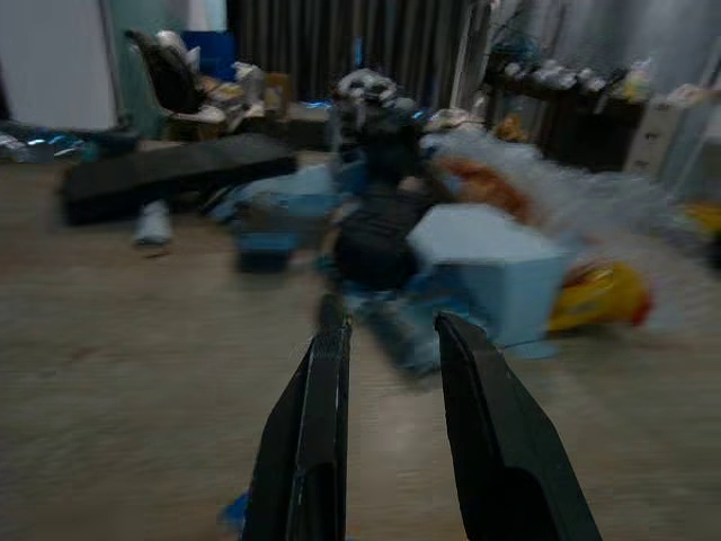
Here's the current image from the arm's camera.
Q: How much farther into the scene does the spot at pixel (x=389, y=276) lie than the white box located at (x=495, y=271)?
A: around 1.9 inches
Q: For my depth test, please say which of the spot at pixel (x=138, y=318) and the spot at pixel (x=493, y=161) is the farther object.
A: the spot at pixel (x=493, y=161)
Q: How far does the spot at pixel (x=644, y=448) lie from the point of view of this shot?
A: around 9.1 inches
